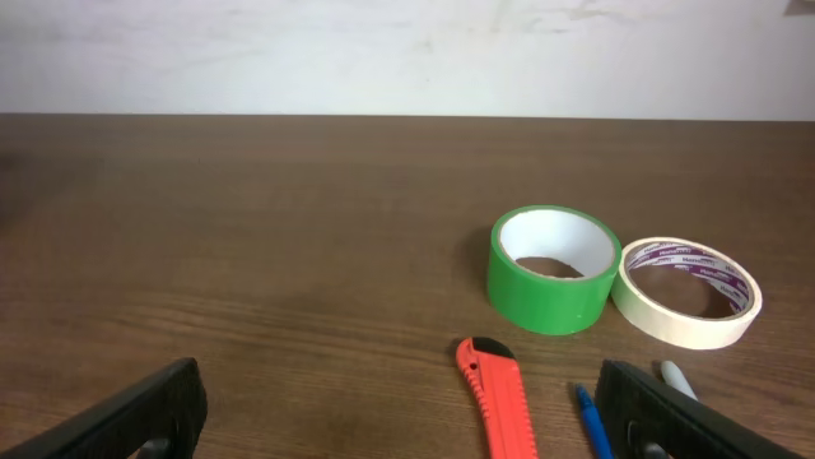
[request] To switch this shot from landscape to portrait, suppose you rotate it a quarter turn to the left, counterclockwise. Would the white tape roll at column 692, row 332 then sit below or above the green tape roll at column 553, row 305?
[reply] above
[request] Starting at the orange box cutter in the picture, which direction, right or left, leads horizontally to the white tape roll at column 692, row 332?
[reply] right
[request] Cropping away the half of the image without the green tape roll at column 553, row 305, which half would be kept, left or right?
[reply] right
